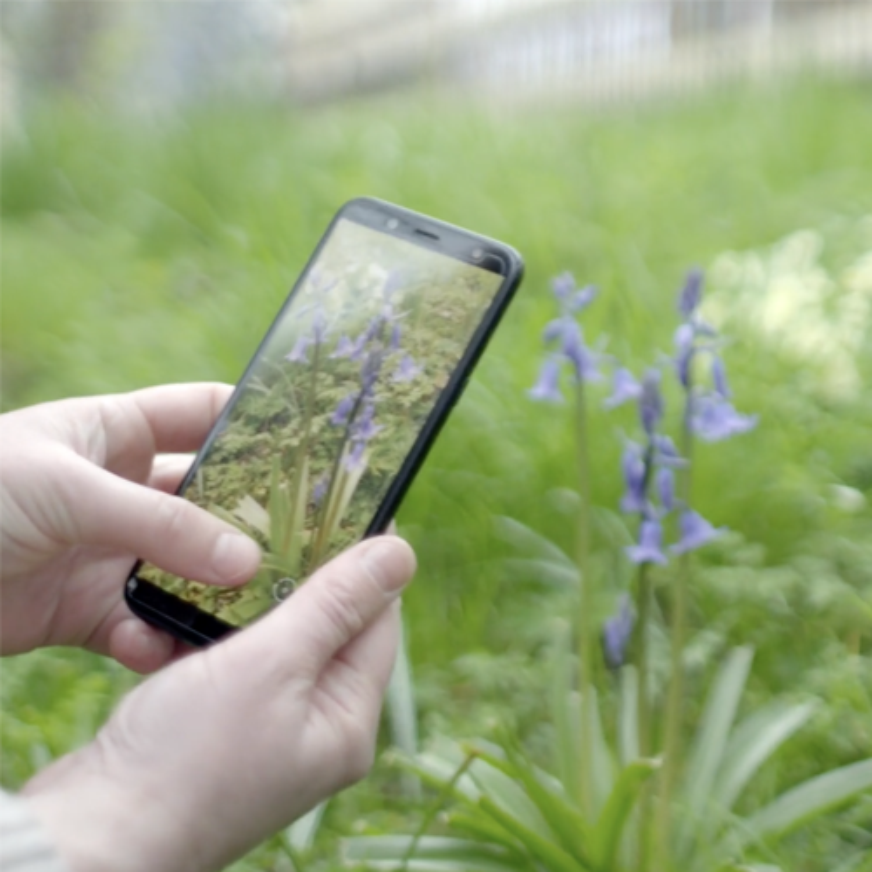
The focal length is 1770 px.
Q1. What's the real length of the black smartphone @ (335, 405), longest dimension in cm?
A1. About 14.2 centimetres, I think.

